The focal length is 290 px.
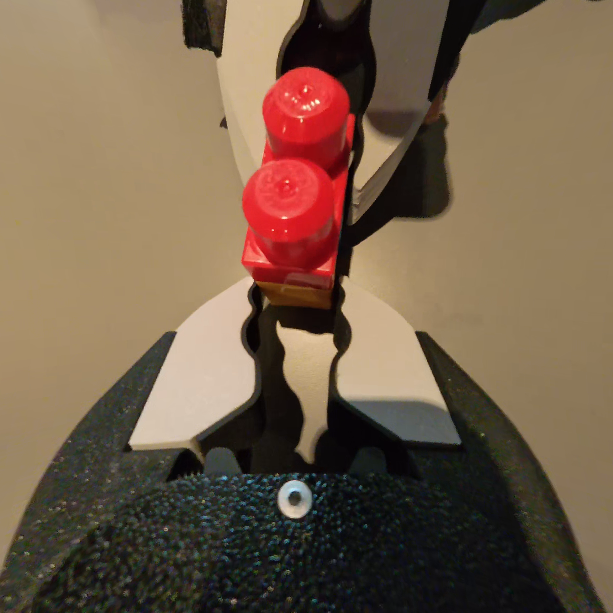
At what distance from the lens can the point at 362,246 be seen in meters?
0.154

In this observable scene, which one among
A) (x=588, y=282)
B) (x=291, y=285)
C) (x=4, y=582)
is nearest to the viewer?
(x=4, y=582)

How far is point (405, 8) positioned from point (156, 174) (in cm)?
15.2

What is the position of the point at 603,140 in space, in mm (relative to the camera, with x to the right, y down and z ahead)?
(156, -88, 156)

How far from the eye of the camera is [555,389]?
13.1 centimetres

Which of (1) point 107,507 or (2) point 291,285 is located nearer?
(1) point 107,507

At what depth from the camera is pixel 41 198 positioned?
0.589 feet

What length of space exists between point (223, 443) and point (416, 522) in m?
0.042

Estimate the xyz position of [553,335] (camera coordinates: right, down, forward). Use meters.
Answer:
(0.114, 0.013, 0.136)

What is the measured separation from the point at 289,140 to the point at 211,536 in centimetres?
9.6

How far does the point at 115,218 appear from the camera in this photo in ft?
0.563

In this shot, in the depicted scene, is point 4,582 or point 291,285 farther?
point 291,285

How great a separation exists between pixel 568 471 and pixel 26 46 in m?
0.433

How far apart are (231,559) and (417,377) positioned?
5.9cm

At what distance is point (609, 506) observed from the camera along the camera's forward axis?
0.120m

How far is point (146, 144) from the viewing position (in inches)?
7.18

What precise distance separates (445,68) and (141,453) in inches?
6.01

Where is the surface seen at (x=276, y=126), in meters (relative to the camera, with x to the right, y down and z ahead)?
(-0.009, -0.054, 0.086)

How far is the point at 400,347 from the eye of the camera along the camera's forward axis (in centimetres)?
9.0

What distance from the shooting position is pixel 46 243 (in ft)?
0.562

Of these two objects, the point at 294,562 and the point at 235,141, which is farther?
the point at 235,141

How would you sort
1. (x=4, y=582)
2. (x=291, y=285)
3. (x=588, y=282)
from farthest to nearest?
1. (x=588, y=282)
2. (x=291, y=285)
3. (x=4, y=582)

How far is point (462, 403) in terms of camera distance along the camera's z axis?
0.241ft
